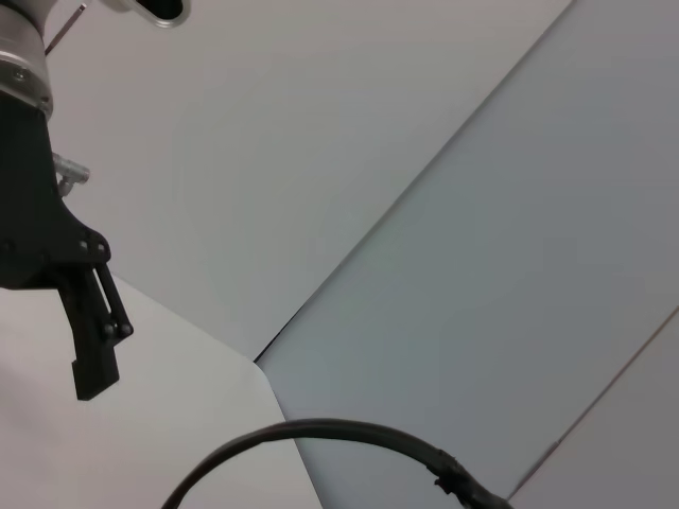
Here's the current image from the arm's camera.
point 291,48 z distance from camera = 705 mm
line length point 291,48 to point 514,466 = 479 mm
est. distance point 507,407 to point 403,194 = 350 mm
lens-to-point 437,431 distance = 597 mm
